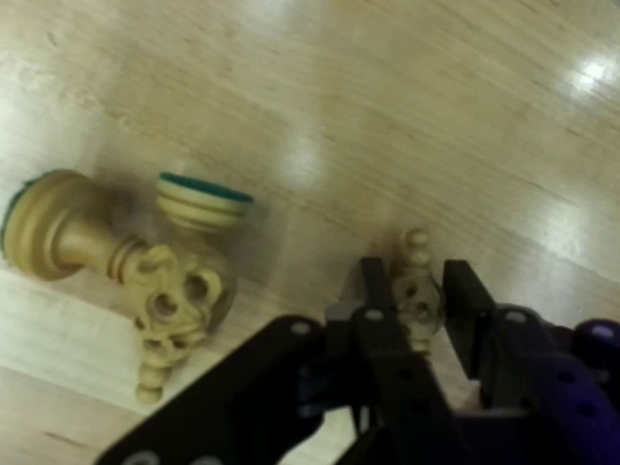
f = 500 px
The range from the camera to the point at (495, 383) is 12.2 centimeters.
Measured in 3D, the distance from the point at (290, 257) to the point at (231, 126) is 4.6 centimeters.
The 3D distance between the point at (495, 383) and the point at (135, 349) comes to 10.6 centimeters.
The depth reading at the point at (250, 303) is 16.3 centimeters.
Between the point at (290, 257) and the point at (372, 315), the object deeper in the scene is the point at (290, 257).
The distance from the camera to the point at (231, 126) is 16.1 centimeters.
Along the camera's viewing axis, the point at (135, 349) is 15.8 centimeters out.
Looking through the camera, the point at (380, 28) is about 16.9 centimeters away.
